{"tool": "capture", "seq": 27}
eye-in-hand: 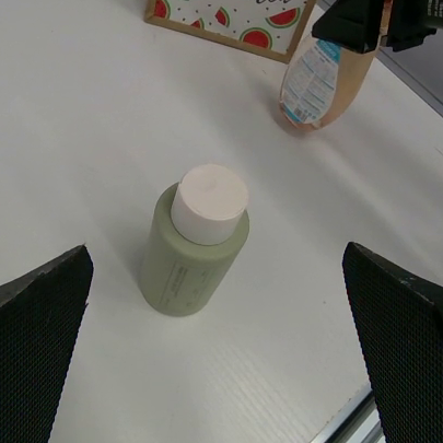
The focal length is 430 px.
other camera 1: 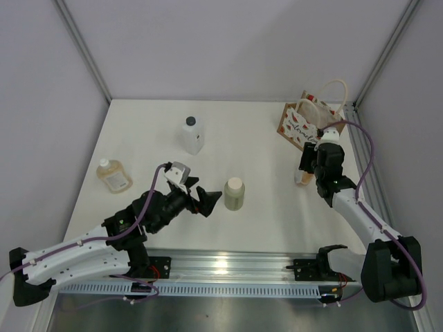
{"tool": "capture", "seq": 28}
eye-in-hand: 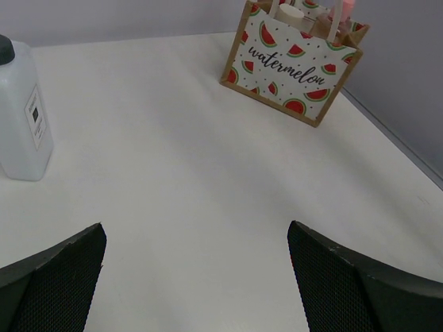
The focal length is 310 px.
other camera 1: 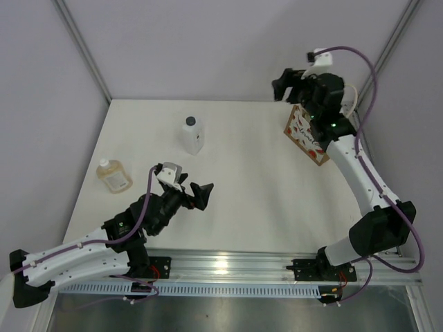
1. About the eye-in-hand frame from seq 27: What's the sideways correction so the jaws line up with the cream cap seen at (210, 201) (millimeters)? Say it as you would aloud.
left four millimetres
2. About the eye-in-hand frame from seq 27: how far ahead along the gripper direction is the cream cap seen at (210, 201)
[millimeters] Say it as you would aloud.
eighty-two millimetres
